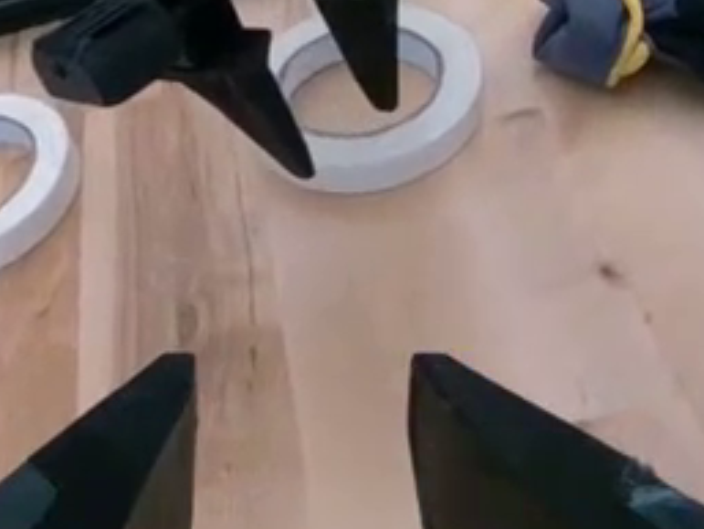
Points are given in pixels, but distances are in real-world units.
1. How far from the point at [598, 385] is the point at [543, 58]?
16.9 cm
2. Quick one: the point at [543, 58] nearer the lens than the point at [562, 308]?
Nope
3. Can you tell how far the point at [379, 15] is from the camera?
33.7 cm
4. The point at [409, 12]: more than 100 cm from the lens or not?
Nope
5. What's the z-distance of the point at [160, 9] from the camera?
26.8 cm
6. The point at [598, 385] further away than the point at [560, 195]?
Nope
